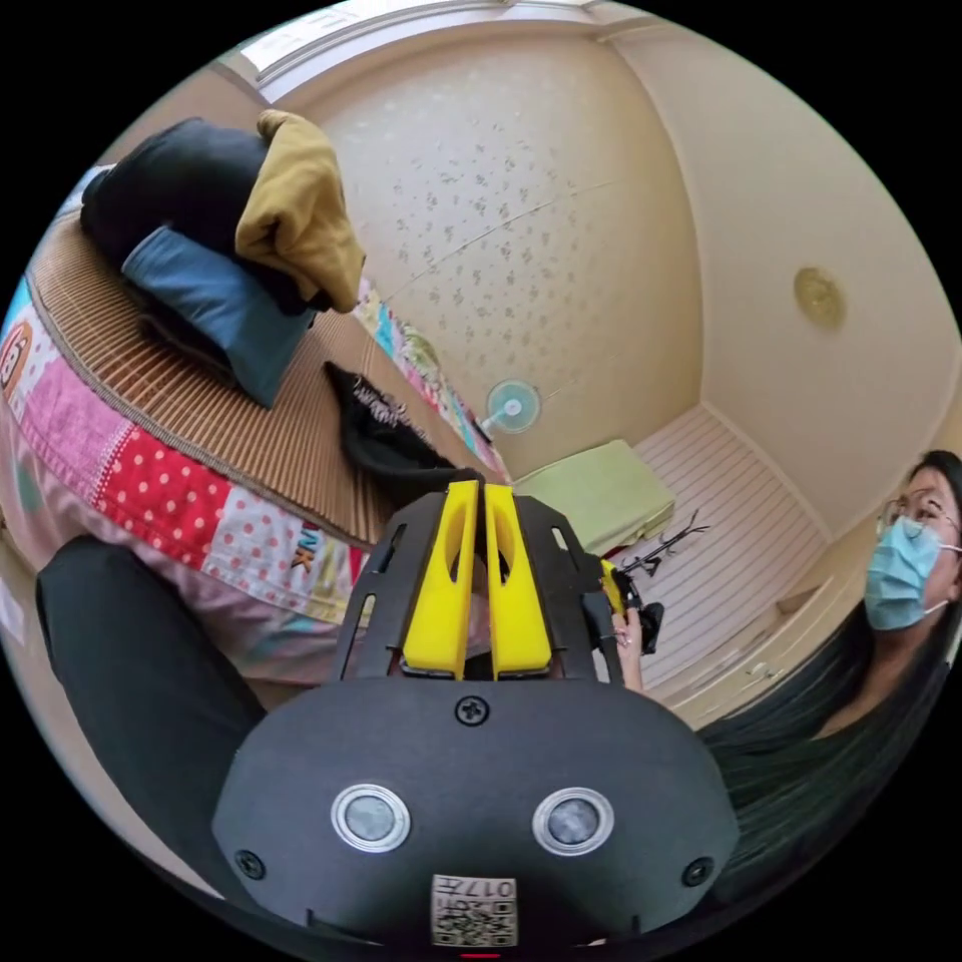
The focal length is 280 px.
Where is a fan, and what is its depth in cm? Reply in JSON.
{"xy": [512, 406], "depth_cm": 203.6}
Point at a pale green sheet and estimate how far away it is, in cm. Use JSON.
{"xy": [609, 496], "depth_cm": 270.3}
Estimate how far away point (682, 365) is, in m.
2.445
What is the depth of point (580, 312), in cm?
186.7
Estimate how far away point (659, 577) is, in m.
2.512
